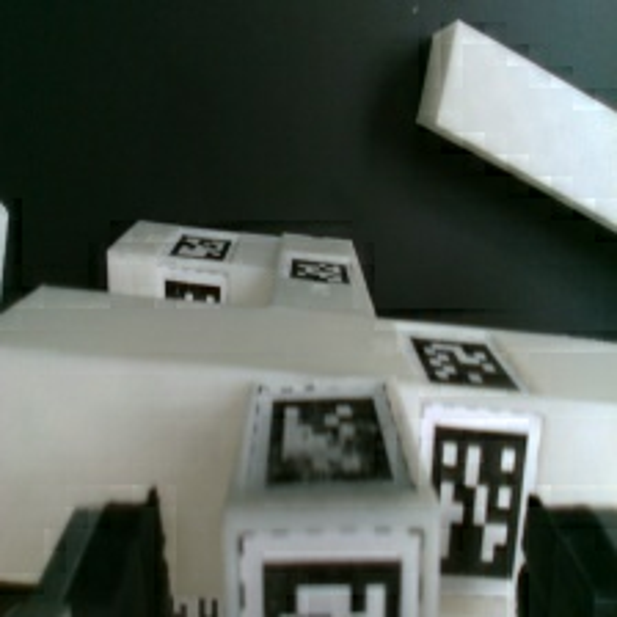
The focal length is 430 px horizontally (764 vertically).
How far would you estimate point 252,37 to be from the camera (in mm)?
175

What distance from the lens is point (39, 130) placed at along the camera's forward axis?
180mm

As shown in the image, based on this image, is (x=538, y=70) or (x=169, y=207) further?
(x=169, y=207)

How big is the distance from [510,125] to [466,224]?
0.041 m

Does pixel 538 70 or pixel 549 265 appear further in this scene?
pixel 549 265

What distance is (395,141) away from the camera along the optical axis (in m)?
0.181

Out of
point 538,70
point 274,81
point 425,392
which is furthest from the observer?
point 274,81

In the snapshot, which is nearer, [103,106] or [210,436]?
[210,436]

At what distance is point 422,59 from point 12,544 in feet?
0.531

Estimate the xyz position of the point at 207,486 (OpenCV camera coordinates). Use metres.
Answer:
(-0.023, 0.022, 0.094)

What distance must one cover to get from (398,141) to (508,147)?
0.045m

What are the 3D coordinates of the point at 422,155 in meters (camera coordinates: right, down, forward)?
(0.046, -0.035, 0.182)

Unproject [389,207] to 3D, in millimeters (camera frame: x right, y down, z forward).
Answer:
(33, -23, 185)

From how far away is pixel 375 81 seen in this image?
17.8 cm

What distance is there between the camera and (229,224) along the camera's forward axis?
0.185 metres

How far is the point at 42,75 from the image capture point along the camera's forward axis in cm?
17.7

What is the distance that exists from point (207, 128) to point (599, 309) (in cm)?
17.4

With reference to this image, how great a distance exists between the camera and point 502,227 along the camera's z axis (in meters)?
0.186

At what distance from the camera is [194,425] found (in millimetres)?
92

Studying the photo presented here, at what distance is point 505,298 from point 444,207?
0.036m

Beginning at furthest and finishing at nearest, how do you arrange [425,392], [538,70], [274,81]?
1. [274,81]
2. [538,70]
3. [425,392]

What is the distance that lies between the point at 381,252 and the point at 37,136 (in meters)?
0.146

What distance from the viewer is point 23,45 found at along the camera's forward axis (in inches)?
6.90
